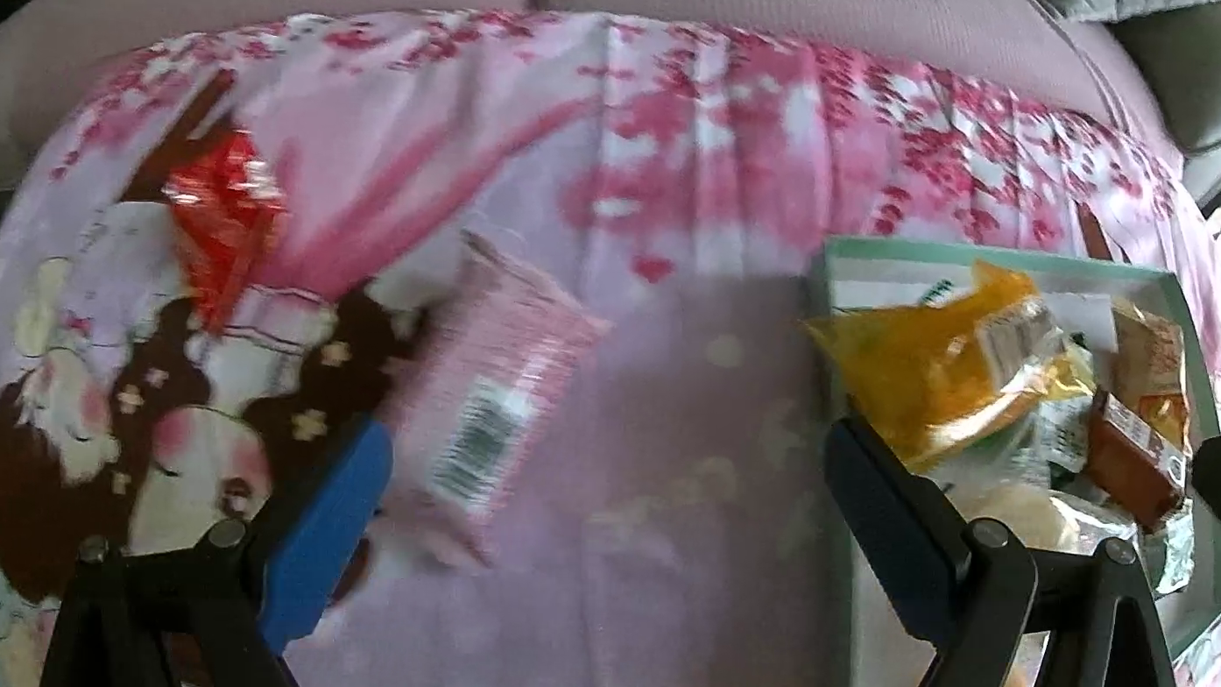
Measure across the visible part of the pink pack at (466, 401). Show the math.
True size ≈ 4.5 cm
Edges: (410, 372), (536, 437)
Size in pixels = √((536 - 410)² + (437 - 372)²) = 142 px
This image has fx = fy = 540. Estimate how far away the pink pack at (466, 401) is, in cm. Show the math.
Depth = focal length · true size / size in pixels = 540 · 4.5 / 142 = 17.1 cm
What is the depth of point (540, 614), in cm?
15.1
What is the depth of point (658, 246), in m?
0.22
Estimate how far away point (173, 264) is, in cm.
19.9
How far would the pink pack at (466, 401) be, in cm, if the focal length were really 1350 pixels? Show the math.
Depth = focal length · true size / size in pixels = 1350 · 4.5 / 142 = 42.8 cm
